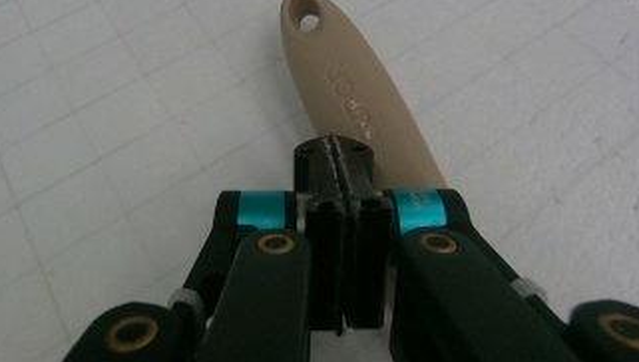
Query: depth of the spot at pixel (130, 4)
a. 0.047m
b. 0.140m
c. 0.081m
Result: b
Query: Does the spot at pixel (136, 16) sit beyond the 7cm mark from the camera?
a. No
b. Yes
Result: b
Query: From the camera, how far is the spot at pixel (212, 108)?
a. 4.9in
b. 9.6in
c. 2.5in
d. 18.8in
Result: a
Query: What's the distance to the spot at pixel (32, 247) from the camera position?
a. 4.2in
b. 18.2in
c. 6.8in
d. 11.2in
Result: a
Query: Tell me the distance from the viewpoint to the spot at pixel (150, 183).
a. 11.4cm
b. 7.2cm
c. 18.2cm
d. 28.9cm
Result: a
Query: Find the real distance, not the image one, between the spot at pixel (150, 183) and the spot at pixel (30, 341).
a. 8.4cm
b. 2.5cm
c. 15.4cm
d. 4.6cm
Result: d
